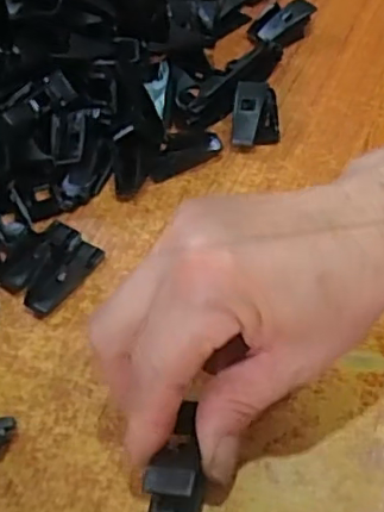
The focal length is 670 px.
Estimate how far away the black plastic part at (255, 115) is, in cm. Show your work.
Opposite edges: (249, 81), (249, 149)
Real size ≈ 3.9 cm
Size in the image = 149 - 81 = 68 px
Depth = focal length * real size / size in the image = 670 * 3.9 / 68 = 38.4 cm
